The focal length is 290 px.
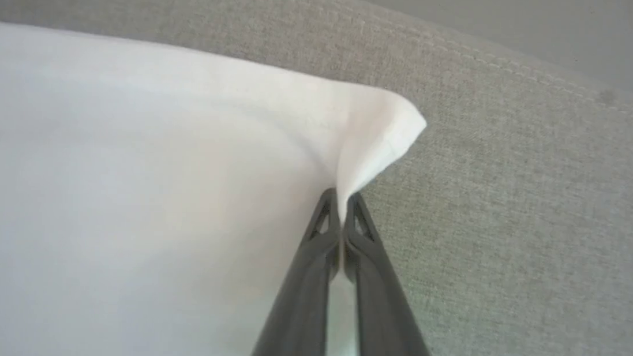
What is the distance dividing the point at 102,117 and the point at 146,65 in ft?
0.09

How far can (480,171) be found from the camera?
0.11m

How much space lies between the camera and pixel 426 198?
10.5 cm

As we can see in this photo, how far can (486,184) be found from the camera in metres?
0.11

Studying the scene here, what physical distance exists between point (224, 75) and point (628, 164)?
0.17 m

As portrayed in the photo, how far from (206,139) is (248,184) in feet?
0.08

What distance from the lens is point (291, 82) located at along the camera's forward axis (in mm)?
107

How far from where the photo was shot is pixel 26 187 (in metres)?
0.11

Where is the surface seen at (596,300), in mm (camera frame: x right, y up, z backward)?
(111, -49, -105)

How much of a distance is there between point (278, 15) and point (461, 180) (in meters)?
0.10

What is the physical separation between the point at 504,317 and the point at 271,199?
0.10 meters

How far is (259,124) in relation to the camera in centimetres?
11.1

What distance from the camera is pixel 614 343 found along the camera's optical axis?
4.17 inches

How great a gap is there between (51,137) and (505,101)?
7.12 inches

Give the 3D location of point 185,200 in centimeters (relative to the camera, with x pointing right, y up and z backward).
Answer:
(-4.9, -0.8, -10.9)

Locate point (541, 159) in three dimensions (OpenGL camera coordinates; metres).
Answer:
(0.091, 0.007, -0.109)

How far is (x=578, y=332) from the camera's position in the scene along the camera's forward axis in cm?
10.5

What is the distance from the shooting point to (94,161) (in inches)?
4.31
